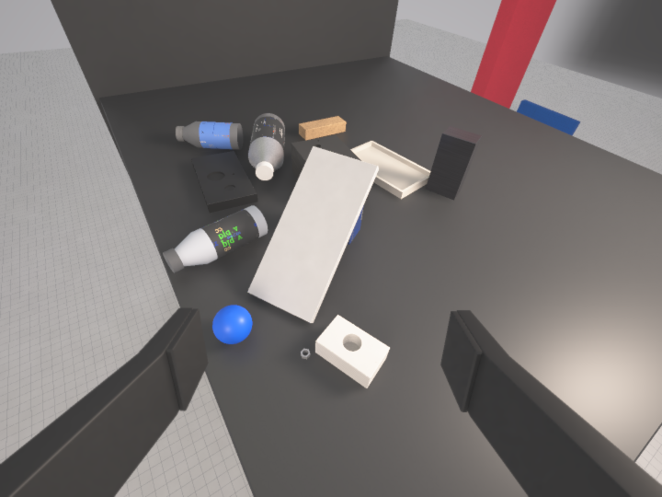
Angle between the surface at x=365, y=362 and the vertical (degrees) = 90
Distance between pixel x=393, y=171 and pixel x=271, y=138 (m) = 0.242
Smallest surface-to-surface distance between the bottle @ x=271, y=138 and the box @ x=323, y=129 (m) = 0.046
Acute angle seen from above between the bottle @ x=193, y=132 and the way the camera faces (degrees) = 87
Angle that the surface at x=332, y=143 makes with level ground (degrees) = 0
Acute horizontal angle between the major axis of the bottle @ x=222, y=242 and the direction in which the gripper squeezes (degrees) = 42
